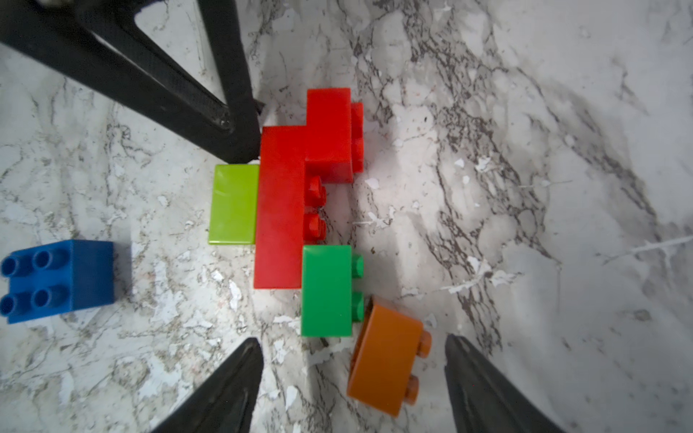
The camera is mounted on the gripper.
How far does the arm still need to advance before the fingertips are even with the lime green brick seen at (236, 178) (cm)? 3.3
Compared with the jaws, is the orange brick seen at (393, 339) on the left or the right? right
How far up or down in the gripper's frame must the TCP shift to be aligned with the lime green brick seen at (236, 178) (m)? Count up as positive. 0.056
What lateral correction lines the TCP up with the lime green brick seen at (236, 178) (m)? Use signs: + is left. 0.047
